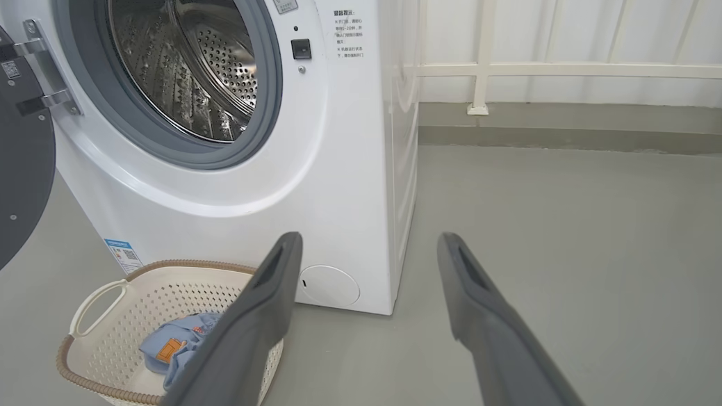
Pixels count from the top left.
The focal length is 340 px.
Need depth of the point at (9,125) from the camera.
From the viewpoint of this photo, the point at (9,125) is 0.418 metres away.

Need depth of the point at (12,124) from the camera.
From the viewpoint of this photo, the point at (12,124) is 0.422 metres away.

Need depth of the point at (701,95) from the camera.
From the viewpoint of this photo, the point at (701,95) is 1.068 metres away.

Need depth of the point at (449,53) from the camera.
From the viewpoint of this photo, the point at (449,53) is 1.083 metres away.

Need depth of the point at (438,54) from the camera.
From the viewpoint of this photo, the point at (438,54) is 1.092 metres away.

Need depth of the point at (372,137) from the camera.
From the viewpoint of this photo, the point at (372,137) is 0.396 metres away.

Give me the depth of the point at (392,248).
From the viewpoint of this photo, the point at (392,248) is 0.524 metres away.

